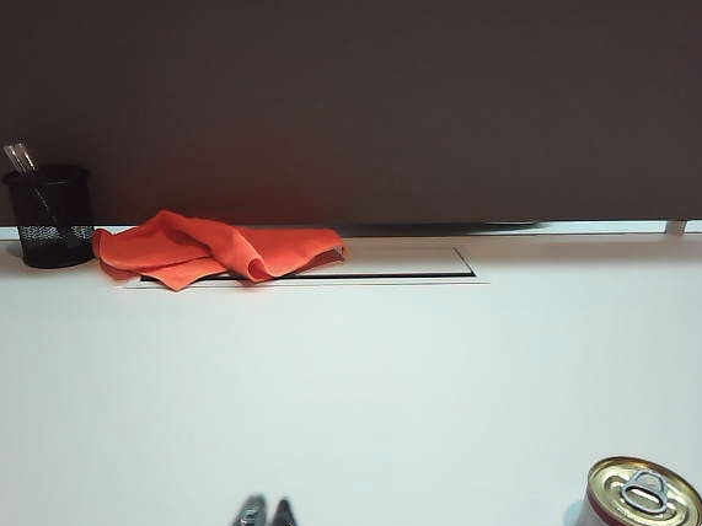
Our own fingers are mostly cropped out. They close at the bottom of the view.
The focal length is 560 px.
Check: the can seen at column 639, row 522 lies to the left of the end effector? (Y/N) N
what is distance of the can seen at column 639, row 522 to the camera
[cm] 26.7 centimeters
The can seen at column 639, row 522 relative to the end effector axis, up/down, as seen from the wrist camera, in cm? 14.5 centimeters down
